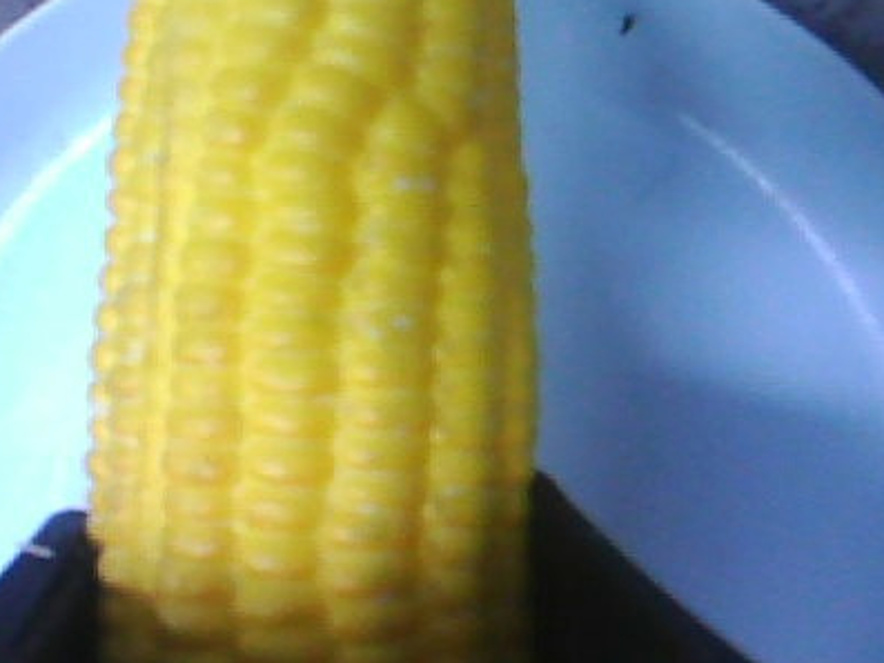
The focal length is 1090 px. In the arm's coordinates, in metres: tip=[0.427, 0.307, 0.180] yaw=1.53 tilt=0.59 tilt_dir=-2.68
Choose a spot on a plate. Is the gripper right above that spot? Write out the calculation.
Plate: pixel (776, 285)
Spot straight below the gripper: (319, 588)
Gap right in the image ~ 0.052 m
Gap up in the image ~ 0.036 m
Image right, in the arm's axes = (cos(yaw), sin(yaw)) = (cos(1.53), sin(1.53)) = (0.041, 0.999)
Image up, in the arm's axes = (-sin(yaw), cos(yaw)) = (-0.999, 0.041)
Move = gap right * image right + gap up * image up = 0.052 * (0.041, 0.999) + 0.036 * (-0.999, 0.041) = (-0.034, 0.053) m
New position = tip + move = (0.427, 0.307) + (-0.034, 0.053) = (0.393, 0.360) m
Distance to move = sqrt((-0.034)**2 + 0.053**2) = 0.063 m
Lined up (within 0.02 m)? 0.063 >= 0.02, so no
